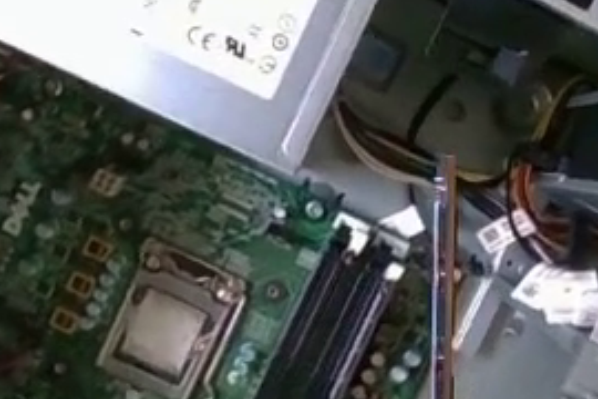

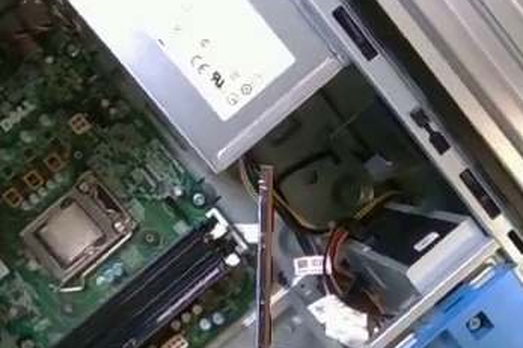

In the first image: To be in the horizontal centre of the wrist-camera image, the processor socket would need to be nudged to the right.
